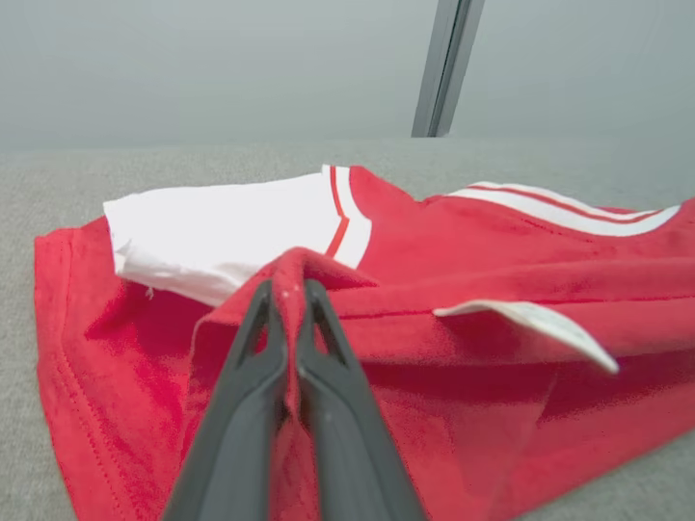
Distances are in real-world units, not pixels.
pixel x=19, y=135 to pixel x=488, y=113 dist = 68.5 centimeters
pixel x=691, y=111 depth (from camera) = 83.1 centimeters
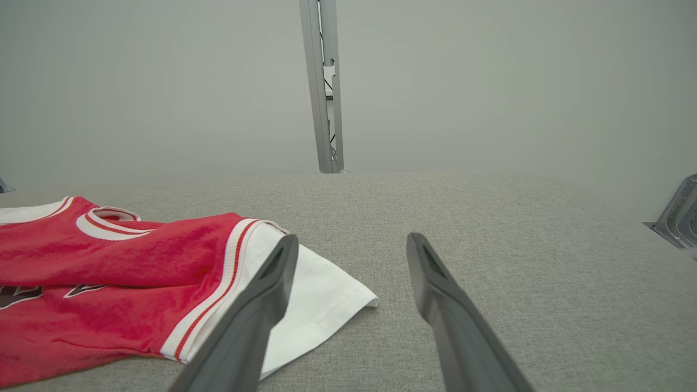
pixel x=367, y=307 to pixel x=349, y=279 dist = 2.6 centimeters
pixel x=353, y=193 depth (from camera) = 35.8 centimeters
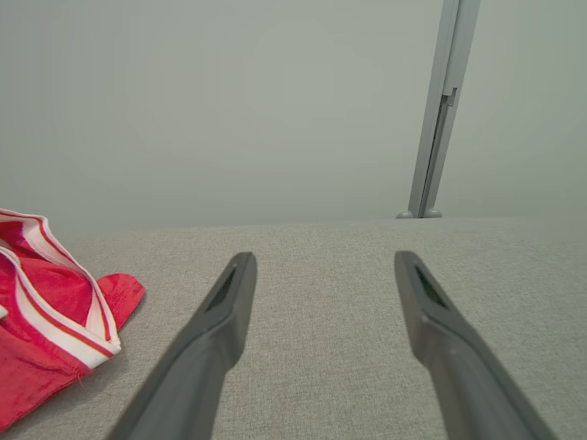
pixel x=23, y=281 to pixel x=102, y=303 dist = 5.0 centimeters
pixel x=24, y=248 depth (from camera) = 30.2 centimeters
